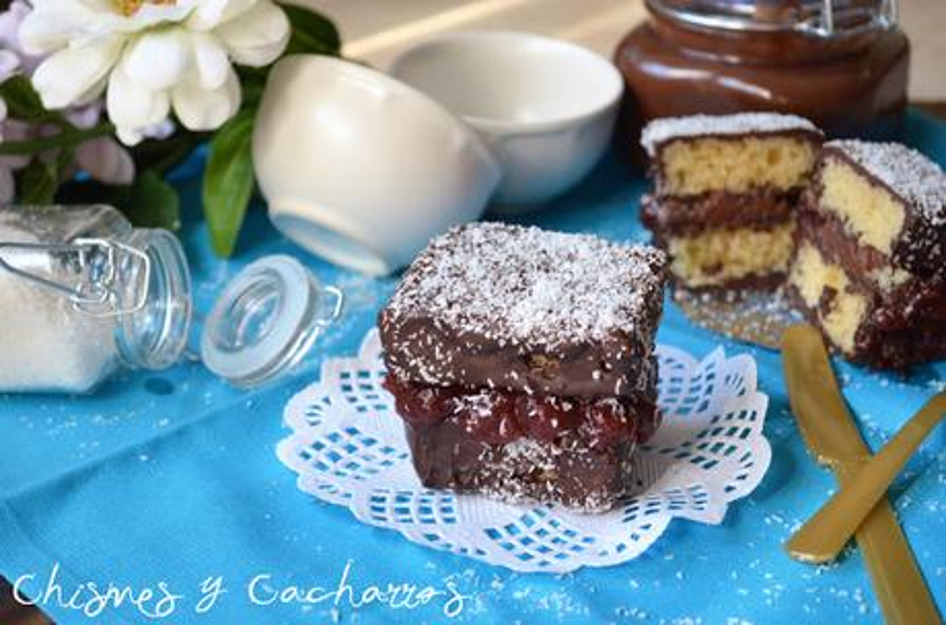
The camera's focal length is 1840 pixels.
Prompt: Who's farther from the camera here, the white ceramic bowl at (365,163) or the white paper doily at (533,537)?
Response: the white ceramic bowl

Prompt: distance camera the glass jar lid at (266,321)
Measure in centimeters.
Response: 49.5 centimetres

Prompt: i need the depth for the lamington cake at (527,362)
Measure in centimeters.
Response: 41.7 centimetres

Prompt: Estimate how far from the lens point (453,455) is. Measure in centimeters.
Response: 43.3 centimetres

